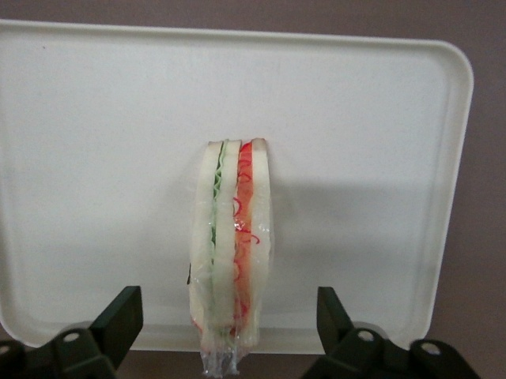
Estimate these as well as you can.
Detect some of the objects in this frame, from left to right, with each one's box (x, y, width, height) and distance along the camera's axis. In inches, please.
- white plastic tray: [0, 21, 473, 332], 9.4 in
- wrapped sandwich: [188, 139, 84, 238], 7.4 in

